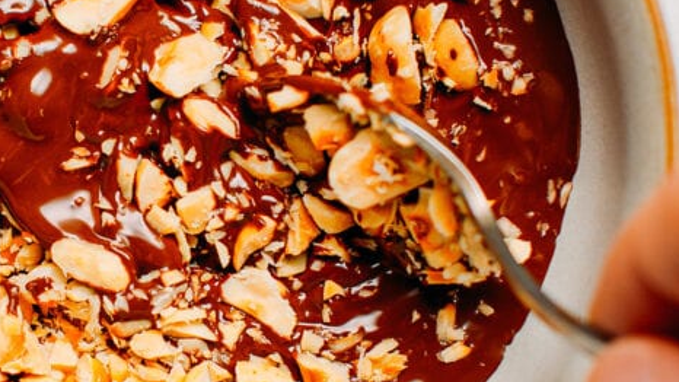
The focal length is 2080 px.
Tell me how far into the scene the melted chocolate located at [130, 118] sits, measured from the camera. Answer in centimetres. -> 32.2cm.
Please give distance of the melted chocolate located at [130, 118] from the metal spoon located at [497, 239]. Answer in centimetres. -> 6.1cm.
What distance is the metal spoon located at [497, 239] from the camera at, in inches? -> 11.7in.
